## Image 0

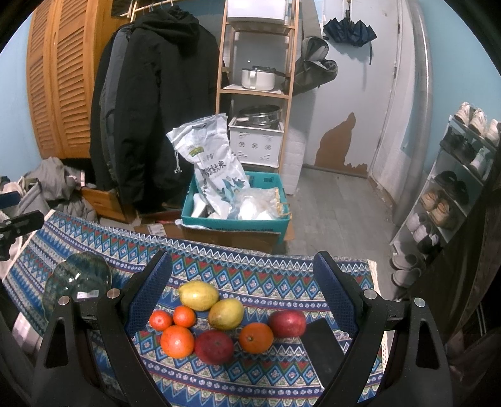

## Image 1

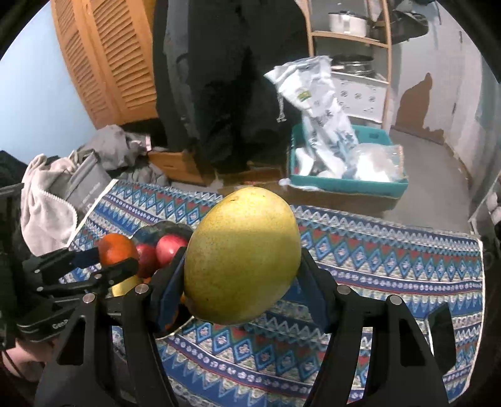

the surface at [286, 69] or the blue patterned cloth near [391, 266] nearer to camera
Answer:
the blue patterned cloth near [391, 266]
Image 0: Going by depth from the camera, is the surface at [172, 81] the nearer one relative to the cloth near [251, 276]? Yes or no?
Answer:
no
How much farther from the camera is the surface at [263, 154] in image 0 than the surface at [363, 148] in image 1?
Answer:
36.3 cm
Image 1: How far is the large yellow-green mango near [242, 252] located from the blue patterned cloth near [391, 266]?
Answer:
around 34.6 cm
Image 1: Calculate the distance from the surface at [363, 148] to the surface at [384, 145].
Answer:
around 6.6 cm
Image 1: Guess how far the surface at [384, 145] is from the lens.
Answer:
around 38.0 cm
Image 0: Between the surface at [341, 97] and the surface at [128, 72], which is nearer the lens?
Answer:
the surface at [128, 72]
